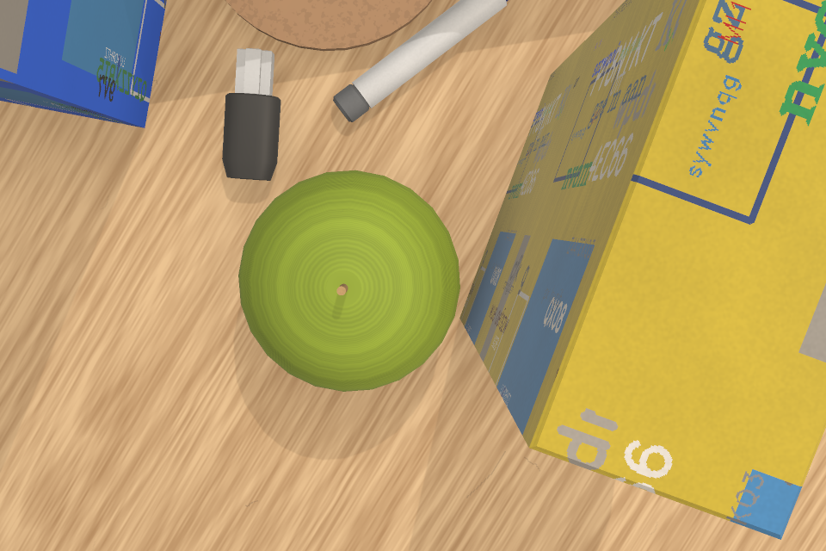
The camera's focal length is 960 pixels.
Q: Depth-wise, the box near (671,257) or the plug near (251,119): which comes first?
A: The box
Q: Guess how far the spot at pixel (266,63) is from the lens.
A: Approx. 320mm
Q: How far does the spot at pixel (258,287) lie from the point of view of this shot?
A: Approx. 280mm
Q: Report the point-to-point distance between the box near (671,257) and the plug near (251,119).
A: Approx. 202mm
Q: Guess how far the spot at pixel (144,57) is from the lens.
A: Approx. 315mm
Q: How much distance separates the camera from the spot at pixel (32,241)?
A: Approx. 333mm
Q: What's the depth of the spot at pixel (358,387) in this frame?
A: Approx. 292mm
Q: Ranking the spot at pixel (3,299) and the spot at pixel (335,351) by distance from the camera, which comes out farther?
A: The spot at pixel (3,299)
